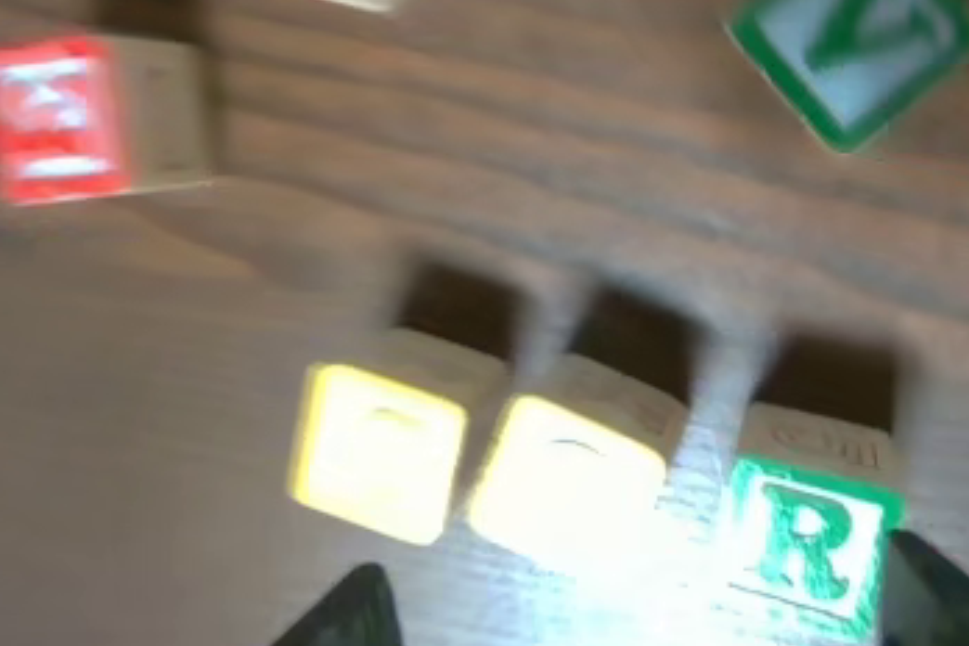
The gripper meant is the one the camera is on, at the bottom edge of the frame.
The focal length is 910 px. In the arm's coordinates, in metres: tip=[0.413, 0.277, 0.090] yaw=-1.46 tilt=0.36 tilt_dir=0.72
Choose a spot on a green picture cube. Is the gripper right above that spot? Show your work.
Green picture cube: pixel (817, 505)
Spot straight below the gripper: (712, 402)
Offset right in the picture ≈ 0.021 m
Offset up in the picture ≈ -0.010 m
Picture right, in the arm's axes = (cos(yaw), sin(yaw)) = (cos(-1.46), sin(-1.46)) = (0.111, -0.994)
Picture up, in the arm's axes = (-sin(yaw), cos(yaw)) = (0.994, 0.111)
Move = offset right × picture right + offset up × picture up = 0.021 × (0.111, -0.994) + (-0.010) × (0.994, 0.111) = (-0.008, -0.022) m
Target = tip + move = (0.413, 0.277) + (-0.008, -0.022) = (0.405, 0.255) m
Distance to move = √((-0.008)² + (-0.022)²) = 0.023 m
Lined up (within 0.02 m)? 0.023 ≥ 0.02, so no
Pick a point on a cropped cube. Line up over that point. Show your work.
Cropped cube: pixel (93, 101)
Spot straight below the gripper: (712, 402)
Offset right in the picture ≈ -0.115 m
Offset up in the picture ≈ 0.060 m
Picture right, in the arm's axes = (cos(yaw), sin(yaw)) = (cos(-1.46), sin(-1.46)) = (0.111, -0.994)
Picture up, in the arm's axes = (-sin(yaw), cos(yaw)) = (0.994, 0.111)
Move = offset right × picture right + offset up × picture up = -0.115 × (0.111, -0.994) + 0.060 × (0.994, 0.111) = (0.047, 0.121) m
Target = tip + move = (0.413, 0.277) + (0.047, 0.121) = (0.460, 0.398) m
Distance to move = √(0.047² + 0.121²) = 0.130 m
Lined up before the move (within 0.02 m)? 0.130 ≥ 0.02, so no
